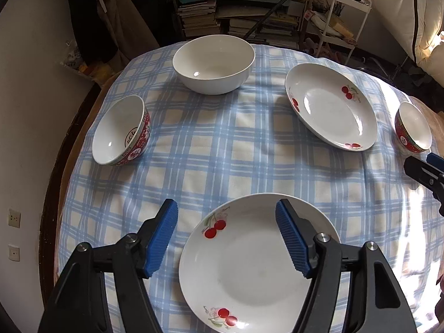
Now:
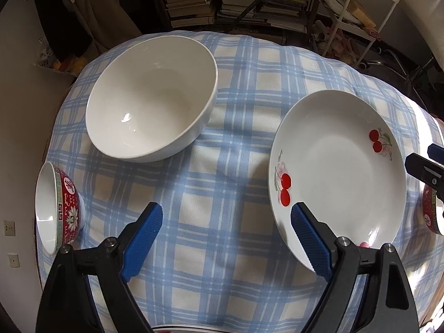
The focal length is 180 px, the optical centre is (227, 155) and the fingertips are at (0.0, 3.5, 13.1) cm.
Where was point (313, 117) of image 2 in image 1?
[304, 77]
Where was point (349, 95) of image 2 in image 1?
[324, 66]
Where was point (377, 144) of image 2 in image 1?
[348, 94]
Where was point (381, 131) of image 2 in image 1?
[349, 87]
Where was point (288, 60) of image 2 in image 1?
[286, 54]
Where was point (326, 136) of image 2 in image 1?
[313, 88]
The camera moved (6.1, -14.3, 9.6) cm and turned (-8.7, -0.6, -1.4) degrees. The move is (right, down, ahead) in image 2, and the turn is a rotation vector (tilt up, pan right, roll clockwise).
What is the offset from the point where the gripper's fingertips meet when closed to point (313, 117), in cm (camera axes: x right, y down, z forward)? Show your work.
Same point in image 1: (304, 77)
Lens distortion: too large to triangulate
Depth by eye ≈ 16.6 cm
Right of the camera ≈ 8.8 cm
Down from the camera ≈ -3.9 cm
Offset = (right, down, depth) − fingertips = (8.8, -3.9, 16.6) − (0.0, 3.5, 13.1) = (8.8, -7.4, 3.5) cm
Between the fingers? no
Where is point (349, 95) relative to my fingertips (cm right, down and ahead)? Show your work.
Same point in image 1: (324, 66)
Lens distortion: too large to triangulate
Depth by eye ≈ 15.8 cm
Right of the camera ≈ 13.7 cm
Down from the camera ≈ -6.7 cm
Offset = (right, down, depth) − fingertips = (13.7, -6.7, 15.8) − (0.0, 3.5, 13.1) = (13.7, -10.2, 2.7) cm
Between the fingers? no
